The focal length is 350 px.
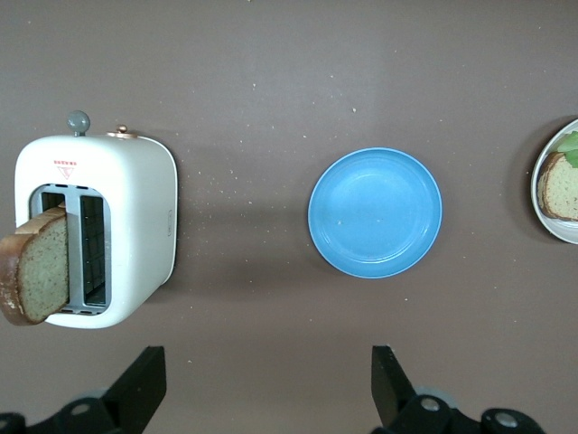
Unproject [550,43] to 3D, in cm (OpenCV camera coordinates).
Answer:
(36.7, -25.1, 49.4)

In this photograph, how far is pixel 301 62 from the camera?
1.629ft

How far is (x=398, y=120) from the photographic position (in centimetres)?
51.5

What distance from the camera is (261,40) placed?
1.606ft

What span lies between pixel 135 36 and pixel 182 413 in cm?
61.7

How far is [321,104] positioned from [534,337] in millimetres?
530

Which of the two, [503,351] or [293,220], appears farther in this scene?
[503,351]

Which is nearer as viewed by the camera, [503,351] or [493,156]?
[493,156]

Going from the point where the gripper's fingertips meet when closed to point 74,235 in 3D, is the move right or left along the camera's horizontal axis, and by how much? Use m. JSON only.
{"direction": "left", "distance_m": 0.232}

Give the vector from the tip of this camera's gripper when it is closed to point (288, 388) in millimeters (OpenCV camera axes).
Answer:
(4, 230, 445)

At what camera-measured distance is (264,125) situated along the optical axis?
0.514m

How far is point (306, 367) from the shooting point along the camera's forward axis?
1.971 feet

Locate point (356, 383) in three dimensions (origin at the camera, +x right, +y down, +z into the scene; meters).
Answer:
(0.112, 0.284, 0.608)

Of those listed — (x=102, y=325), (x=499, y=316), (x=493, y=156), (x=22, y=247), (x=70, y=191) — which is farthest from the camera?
(x=499, y=316)

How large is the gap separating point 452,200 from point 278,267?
292 millimetres

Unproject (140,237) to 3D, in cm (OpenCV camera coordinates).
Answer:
(-17.6, 1.9, 40.5)

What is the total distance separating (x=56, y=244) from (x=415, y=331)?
0.534 m

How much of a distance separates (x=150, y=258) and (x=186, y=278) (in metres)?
0.132

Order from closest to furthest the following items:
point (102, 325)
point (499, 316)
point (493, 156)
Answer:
point (102, 325), point (493, 156), point (499, 316)

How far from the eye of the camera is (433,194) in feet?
1.705

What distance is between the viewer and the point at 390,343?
1.942 feet

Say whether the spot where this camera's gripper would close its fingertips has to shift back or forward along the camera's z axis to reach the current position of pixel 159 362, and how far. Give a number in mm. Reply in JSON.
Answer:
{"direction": "back", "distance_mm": 20}

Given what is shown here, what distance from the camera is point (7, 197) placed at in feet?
1.753

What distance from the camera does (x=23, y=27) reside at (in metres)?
0.484

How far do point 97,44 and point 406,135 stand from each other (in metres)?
0.463

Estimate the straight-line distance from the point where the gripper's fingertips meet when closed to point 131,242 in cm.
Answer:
28.5

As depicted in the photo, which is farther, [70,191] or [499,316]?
[499,316]
